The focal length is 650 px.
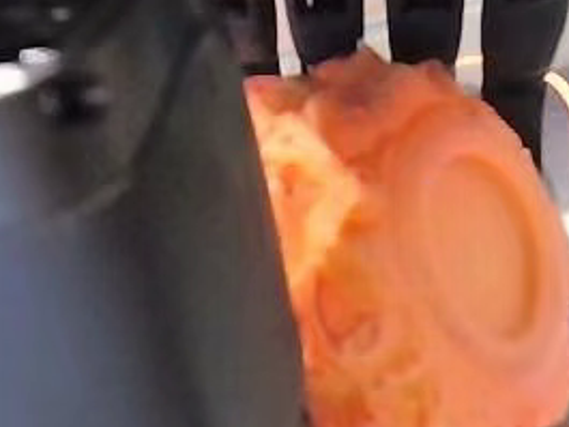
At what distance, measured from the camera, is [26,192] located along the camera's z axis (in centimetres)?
4.7

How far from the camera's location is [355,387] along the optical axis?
8.6 cm

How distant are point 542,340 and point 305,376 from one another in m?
0.041

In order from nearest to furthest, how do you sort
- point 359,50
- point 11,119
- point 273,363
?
point 11,119, point 273,363, point 359,50

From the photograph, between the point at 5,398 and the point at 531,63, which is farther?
the point at 531,63

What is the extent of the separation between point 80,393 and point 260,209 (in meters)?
0.023

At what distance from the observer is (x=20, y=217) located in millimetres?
48

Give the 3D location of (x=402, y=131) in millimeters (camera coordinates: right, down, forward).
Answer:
(18, -12, 94)

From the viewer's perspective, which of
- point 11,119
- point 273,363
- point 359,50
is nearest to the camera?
point 11,119

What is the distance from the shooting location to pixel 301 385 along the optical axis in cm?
7.8

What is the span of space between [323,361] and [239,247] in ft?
0.101

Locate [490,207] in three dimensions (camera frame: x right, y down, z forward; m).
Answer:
(0.033, -0.001, 0.099)

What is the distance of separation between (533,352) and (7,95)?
0.083 metres

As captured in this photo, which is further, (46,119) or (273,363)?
(273,363)

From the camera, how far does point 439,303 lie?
3.52 inches

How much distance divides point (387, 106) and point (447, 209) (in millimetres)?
18

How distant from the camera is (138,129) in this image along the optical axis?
0.050m

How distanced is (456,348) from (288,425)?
2.9cm

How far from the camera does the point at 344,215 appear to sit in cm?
9.0

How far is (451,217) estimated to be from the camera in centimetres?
9.4

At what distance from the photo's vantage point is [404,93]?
97mm

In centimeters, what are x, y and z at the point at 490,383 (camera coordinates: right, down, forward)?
(3.0, 2.5, 9.2)
